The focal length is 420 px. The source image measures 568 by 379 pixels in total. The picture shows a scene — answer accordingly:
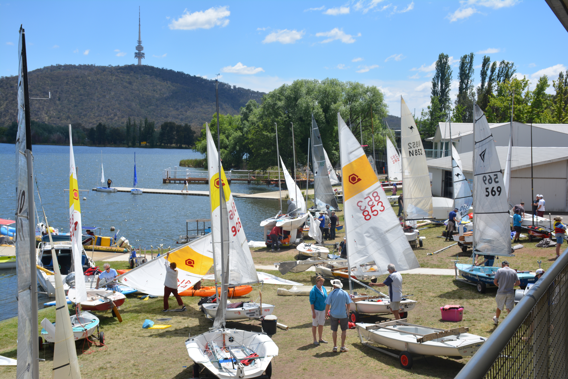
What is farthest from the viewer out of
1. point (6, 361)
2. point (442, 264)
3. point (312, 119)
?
point (312, 119)

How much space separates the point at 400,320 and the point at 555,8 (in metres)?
8.05

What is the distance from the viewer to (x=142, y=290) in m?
14.6

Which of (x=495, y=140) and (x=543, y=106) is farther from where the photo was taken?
(x=543, y=106)

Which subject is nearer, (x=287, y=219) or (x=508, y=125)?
(x=287, y=219)

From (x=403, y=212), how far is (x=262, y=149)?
37974 mm

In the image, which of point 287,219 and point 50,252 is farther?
point 287,219

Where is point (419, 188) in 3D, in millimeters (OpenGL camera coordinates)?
(7197, 33, -22000)

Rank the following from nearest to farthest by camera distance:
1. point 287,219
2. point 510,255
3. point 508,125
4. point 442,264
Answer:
point 510,255
point 442,264
point 287,219
point 508,125

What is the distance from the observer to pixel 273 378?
850cm

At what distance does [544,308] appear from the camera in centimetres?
234

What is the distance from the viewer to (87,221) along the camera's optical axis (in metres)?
36.5

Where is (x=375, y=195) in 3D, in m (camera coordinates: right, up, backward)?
(2.62, -0.16, -11.85)

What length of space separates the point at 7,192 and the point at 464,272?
54.5m

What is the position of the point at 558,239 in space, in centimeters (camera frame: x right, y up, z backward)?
(1016, -185, -1539)

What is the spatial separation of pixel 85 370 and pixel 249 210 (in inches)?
1290

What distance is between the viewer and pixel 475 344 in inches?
327

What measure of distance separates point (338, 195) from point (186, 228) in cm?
1782

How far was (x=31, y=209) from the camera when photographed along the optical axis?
507 cm

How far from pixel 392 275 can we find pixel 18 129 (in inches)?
357

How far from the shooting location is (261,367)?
8.20 m

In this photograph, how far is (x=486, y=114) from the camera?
6184 centimetres

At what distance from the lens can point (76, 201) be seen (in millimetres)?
12469
